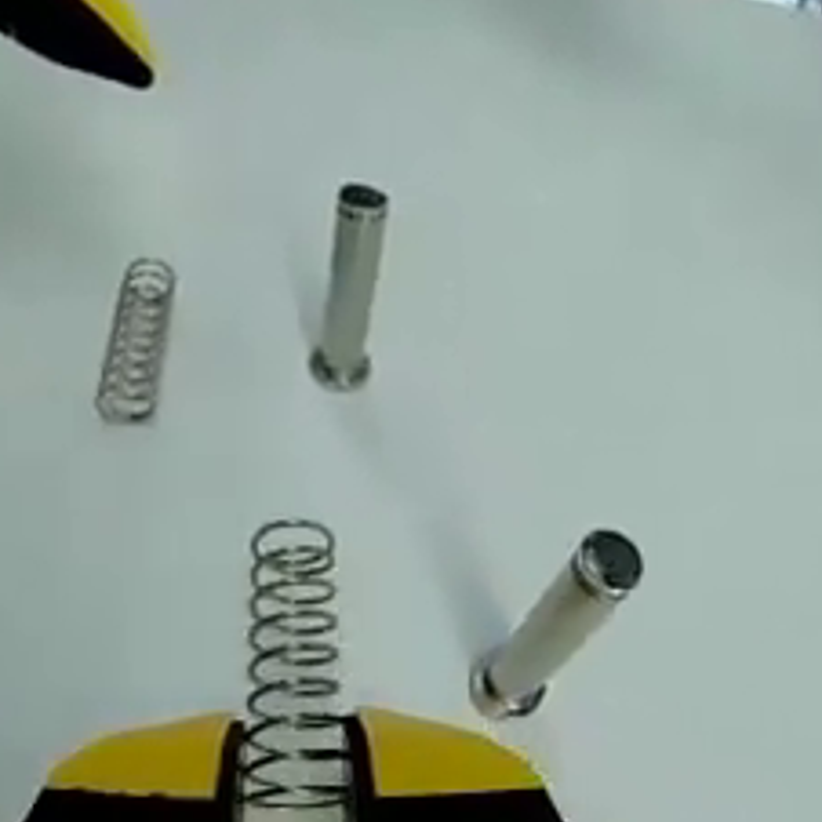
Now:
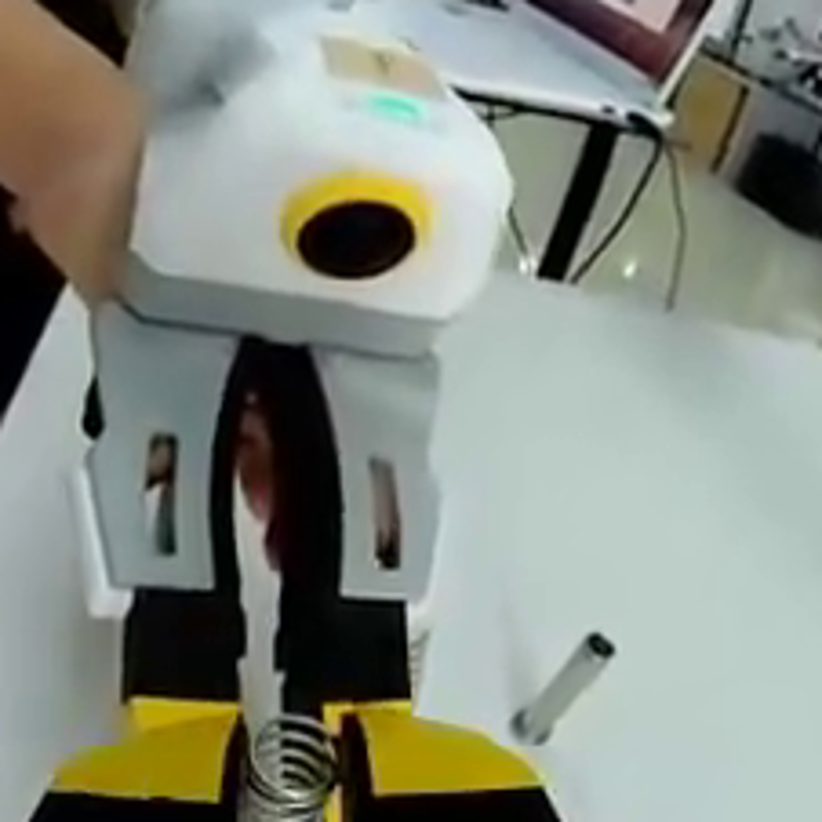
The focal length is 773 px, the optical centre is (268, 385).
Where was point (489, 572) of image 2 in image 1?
[264, 200]
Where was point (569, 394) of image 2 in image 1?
[359, 34]
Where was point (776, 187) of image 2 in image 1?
out of view
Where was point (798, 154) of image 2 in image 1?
out of view
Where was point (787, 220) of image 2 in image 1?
out of view
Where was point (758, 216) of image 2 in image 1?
out of view
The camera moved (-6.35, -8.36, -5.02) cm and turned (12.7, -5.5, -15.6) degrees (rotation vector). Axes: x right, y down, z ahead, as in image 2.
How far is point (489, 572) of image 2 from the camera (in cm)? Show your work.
In image 1: (264, 200)
Lens distortion: too large to triangulate
Depth by eye ≈ 32.6 cm
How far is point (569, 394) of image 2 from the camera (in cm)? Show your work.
In image 1: (359, 34)
Lens distortion: too large to triangulate
Depth by eye ≈ 46.0 cm
